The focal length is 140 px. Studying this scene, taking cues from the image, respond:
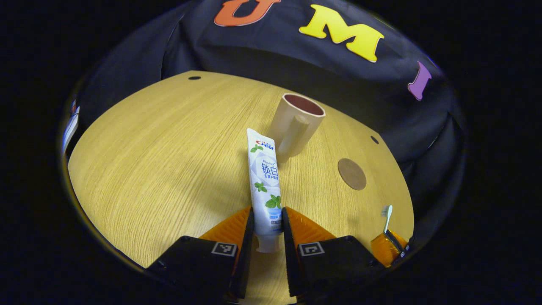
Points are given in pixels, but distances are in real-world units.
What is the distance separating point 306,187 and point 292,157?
6.6cm

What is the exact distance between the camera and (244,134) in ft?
0.81

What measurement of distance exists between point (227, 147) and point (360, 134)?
1.561ft

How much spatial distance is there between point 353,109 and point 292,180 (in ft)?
1.81

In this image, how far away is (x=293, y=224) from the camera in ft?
0.35

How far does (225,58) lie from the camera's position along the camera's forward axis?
16.62 inches

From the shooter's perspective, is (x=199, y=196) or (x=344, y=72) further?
(x=344, y=72)

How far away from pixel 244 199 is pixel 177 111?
25.8cm

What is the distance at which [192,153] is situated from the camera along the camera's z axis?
0.609 feet

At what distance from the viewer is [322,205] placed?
18.8 centimetres

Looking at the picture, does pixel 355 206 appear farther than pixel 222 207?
Yes

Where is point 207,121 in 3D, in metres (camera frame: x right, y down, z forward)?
(-0.123, -0.079, 0.242)

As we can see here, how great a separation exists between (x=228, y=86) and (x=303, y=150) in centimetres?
34.0

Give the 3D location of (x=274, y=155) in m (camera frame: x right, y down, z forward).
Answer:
(0.007, -0.001, 0.170)

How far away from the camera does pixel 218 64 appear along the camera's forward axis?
1.465 feet

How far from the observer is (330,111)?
0.47m

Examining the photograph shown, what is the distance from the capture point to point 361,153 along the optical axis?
32.5 centimetres

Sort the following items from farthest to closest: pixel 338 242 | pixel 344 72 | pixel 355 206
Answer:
1. pixel 344 72
2. pixel 355 206
3. pixel 338 242

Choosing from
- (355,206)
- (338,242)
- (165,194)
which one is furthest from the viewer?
(355,206)

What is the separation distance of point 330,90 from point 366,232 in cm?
57.4

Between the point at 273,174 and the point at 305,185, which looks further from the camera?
the point at 305,185

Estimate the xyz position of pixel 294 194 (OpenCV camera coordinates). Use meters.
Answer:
(0.038, 0.064, 0.189)

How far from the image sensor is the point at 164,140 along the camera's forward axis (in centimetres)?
18.3
